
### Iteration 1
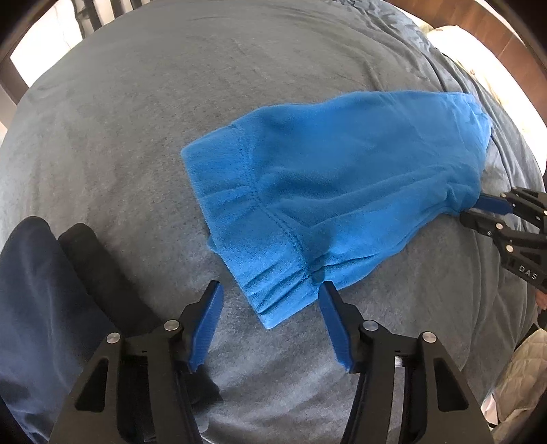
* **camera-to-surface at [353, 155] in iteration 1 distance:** 155 mm

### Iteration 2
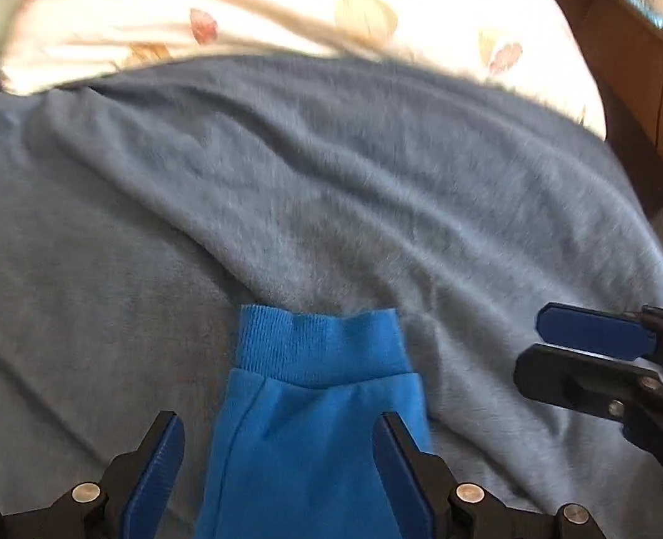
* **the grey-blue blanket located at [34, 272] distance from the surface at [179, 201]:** 106 mm

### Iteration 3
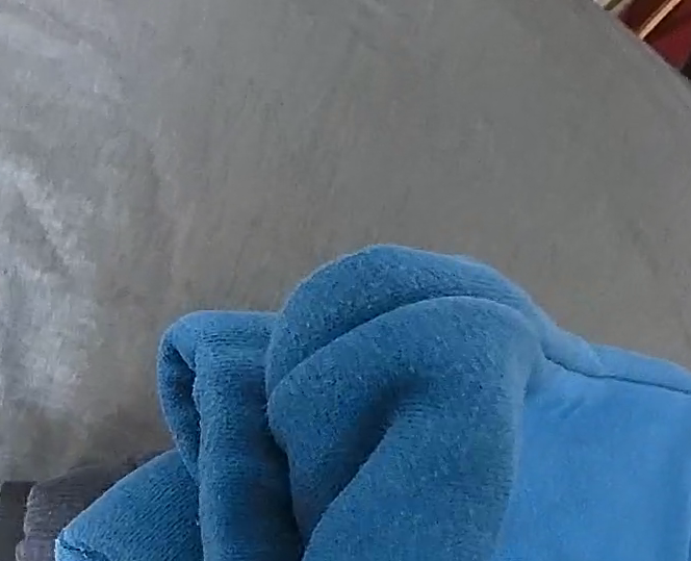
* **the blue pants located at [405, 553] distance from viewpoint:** 83 mm
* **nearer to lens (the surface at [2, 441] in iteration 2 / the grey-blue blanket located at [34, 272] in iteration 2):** The surface at [2, 441] in iteration 2
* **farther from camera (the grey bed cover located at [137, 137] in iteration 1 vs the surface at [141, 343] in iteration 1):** The grey bed cover located at [137, 137] in iteration 1
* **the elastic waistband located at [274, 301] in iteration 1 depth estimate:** 115 mm
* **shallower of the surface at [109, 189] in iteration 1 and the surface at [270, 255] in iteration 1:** The surface at [270, 255] in iteration 1
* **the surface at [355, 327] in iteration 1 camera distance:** 73 mm
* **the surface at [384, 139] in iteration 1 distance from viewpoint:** 170 mm
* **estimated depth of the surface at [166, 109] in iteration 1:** 182 mm
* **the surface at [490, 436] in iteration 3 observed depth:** 93 mm
